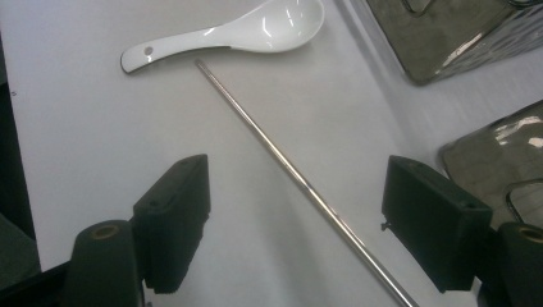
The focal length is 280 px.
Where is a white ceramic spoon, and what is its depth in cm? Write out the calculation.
Pixel: (279, 26)
Edges: (137, 44), (323, 19)
Size in the image = √((323 - 137)² + (44 - 19)²) = 188 px
Actual size ≈ 12.0 cm
Distance = focal length × actual size / size in the image = 280 × 12.0 / 188 = 17.9 cm
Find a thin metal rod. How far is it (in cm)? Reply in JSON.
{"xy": [355, 242], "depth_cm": 16.5}
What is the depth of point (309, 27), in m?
0.182
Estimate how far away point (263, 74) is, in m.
0.189
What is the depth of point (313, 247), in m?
0.162
